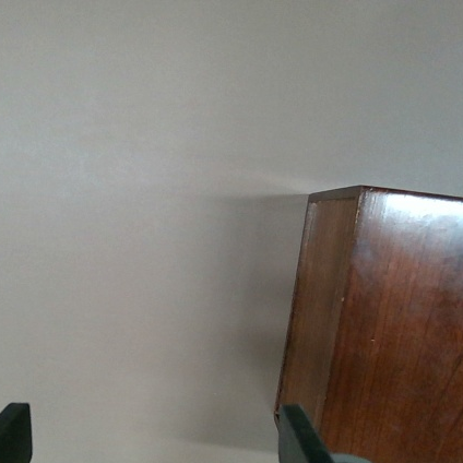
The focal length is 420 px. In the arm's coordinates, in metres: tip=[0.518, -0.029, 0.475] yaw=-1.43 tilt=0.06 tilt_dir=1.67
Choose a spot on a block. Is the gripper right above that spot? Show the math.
Block: at (404, 363)
Spot straight below the gripper: (193, 280)
Offset right in the image ≈ 0.220 m
Offset up in the image ≈ -0.063 m
Image right, in the arm's axes = (cos(yaw), sin(yaw)) = (cos(-1.43), sin(-1.43)) = (0.140, -0.990)
Image up, in the arm's axes = (-sin(yaw), cos(yaw)) = (0.990, 0.140)
Move = offset right × image right + offset up × image up = 0.220 × (0.140, -0.990) + (-0.063) × (0.990, 0.140) = (-0.032, -0.227) m
New position = tip + move = (0.518, -0.029) + (-0.032, -0.227) = (0.486, -0.256) m
Distance to move = √((-0.032)² + (-0.227)²) = 0.229 m
Lined up (within 0.02 m)? 0.229 ≥ 0.02, so no
